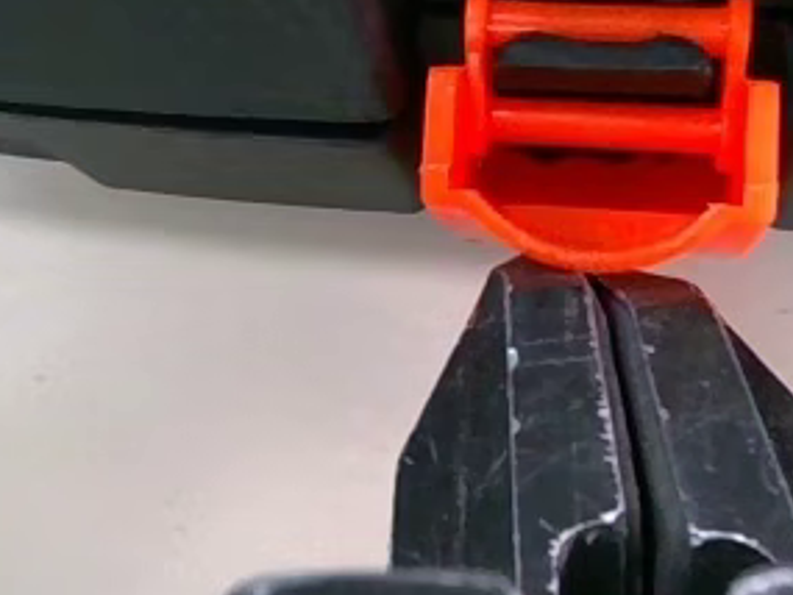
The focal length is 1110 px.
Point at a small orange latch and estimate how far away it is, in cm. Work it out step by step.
Pixel: (594, 145)
Endpoints: (423, 121), (781, 137)
Apparent size = sqrt((781 - 423)^2 + (137 - 121)^2) = 358 px
Physical size: about 2.6 cm
Depth = focal length * physical size / apparent size = 1110 * 2.6 / 358 = 8.1 cm
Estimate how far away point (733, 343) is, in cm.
7.9
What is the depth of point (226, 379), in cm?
11.9
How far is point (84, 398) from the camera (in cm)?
12.0
